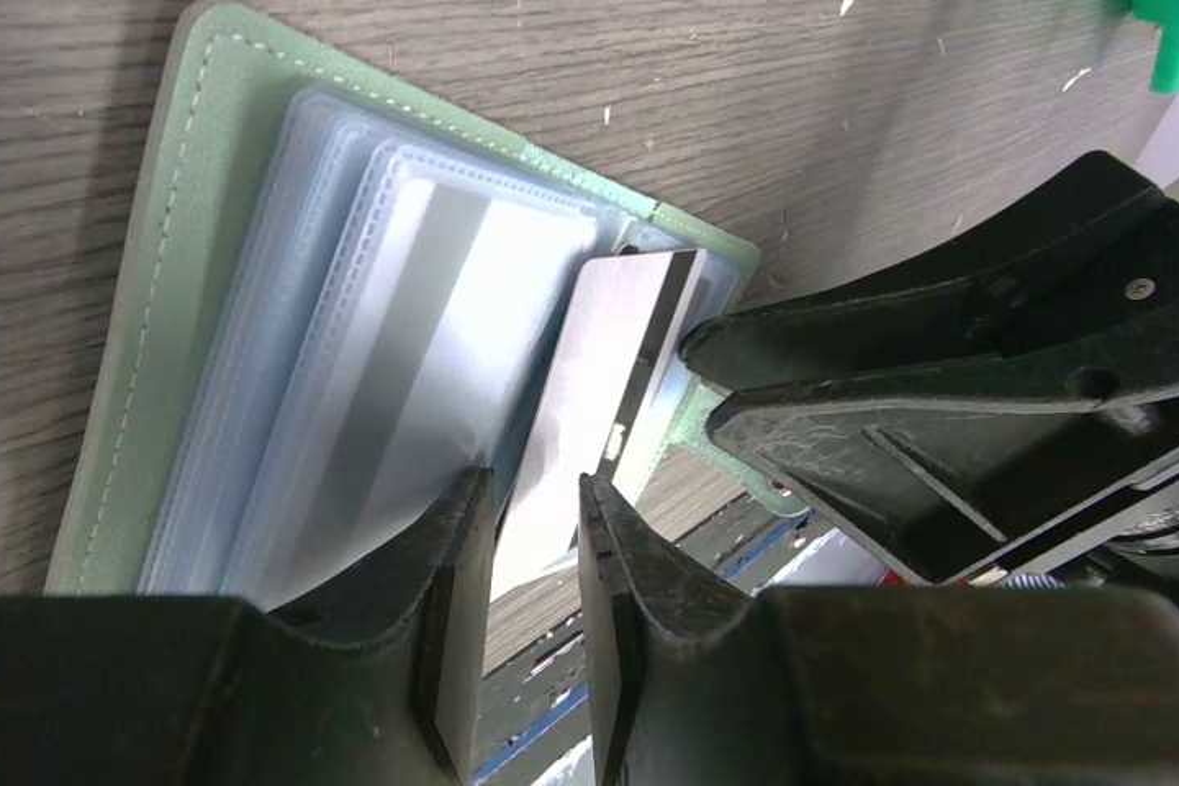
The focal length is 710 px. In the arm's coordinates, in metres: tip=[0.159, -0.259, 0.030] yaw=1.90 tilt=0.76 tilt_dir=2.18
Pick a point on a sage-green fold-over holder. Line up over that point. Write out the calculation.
Sage-green fold-over holder: at (241, 61)
Spot straight below the gripper: (510, 465)
Error right in the picture ≈ -0.035 m
Error up in the picture ≈ 0.086 m
Picture right, in the arm's axes = (cos(yaw), sin(yaw)) = (cos(1.90), sin(1.90)) = (-0.323, 0.946)
Picture up, in the arm's axes = (-sin(yaw), cos(yaw)) = (-0.946, -0.323)
Move = error right × picture right + error up × picture up = -0.035 × (-0.323, 0.946) + 0.086 × (-0.946, -0.323) = (-0.070, -0.061) m
Target = tip + move = (0.159, -0.259) + (-0.070, -0.061) = (0.089, -0.320) m
Distance to move = √((-0.070)² + (-0.061)²) = 0.093 m
Already lined up (within 0.02 m)? 0.093 ≥ 0.02, so no
